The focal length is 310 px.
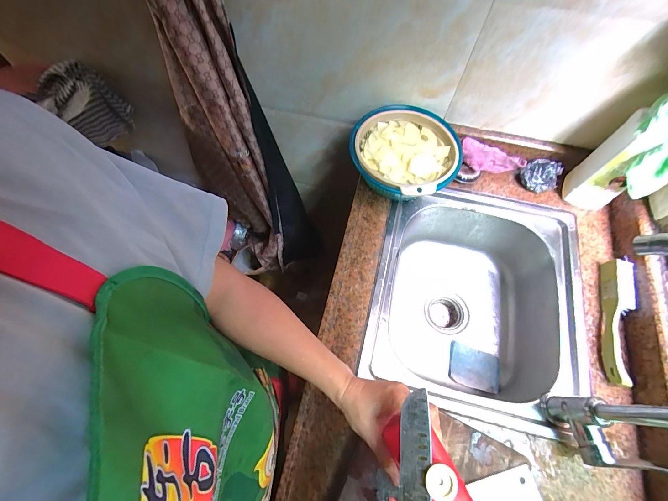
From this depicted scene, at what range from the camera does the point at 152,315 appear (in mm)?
221

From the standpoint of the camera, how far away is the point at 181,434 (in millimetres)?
225

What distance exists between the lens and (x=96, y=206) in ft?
0.66

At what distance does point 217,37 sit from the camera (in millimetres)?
565

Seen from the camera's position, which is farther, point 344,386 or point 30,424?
point 344,386

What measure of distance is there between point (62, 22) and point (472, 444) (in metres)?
1.16

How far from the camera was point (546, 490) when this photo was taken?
47.9cm

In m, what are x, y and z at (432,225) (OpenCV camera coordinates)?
(0.248, -0.063, 0.784)

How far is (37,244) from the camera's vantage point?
0.553 ft

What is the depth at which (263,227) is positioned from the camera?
1.11 m

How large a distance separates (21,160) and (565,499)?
736 millimetres

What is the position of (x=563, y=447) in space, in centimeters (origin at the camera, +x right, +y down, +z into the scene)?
(36.5, 31.3, 50.1)

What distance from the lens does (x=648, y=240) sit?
347mm

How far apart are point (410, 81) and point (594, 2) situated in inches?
11.52

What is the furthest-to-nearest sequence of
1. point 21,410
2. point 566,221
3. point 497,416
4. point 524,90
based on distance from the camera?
1. point 566,221
2. point 524,90
3. point 497,416
4. point 21,410

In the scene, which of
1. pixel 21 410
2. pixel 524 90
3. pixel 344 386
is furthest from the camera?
pixel 524 90

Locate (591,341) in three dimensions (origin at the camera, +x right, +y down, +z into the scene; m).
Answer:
(0.469, 0.165, 0.570)

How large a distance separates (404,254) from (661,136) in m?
0.52

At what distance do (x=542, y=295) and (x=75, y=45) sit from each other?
4.129 ft

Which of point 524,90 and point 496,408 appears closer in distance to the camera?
point 496,408

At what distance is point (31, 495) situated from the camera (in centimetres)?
13.8

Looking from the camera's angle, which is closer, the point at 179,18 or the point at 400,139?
the point at 179,18

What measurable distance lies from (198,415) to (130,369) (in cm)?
7.8
